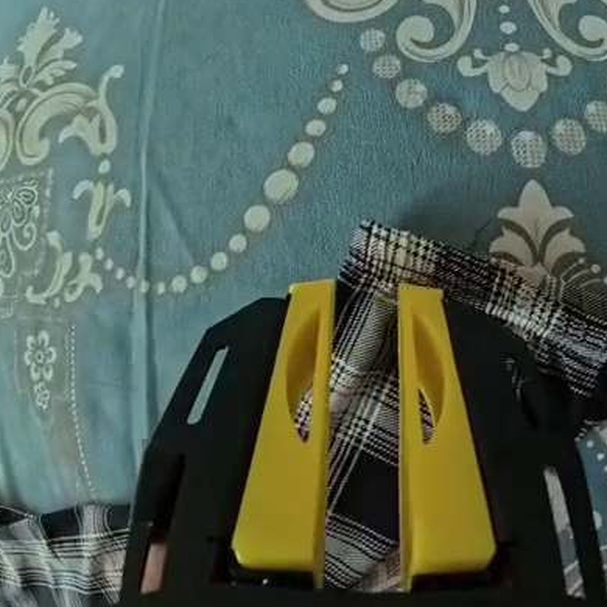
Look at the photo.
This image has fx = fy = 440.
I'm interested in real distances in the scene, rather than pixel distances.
measured distance pixel (595, 284) to pixel (254, 136)	213 mm.
pixel (494, 168) distance from viewpoint	212 mm.
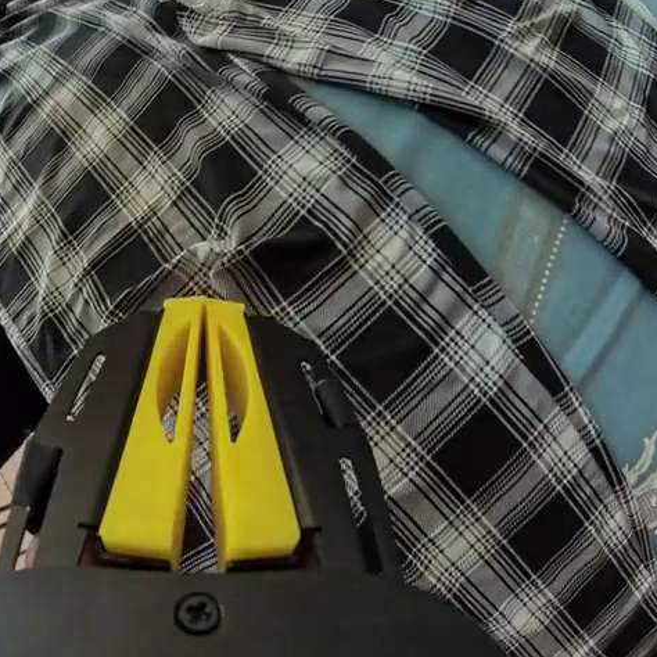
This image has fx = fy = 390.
measured distance pixel (50, 4) to pixel (520, 280)	520 mm.
pixel (520, 280) distance from viewpoint	228 mm.
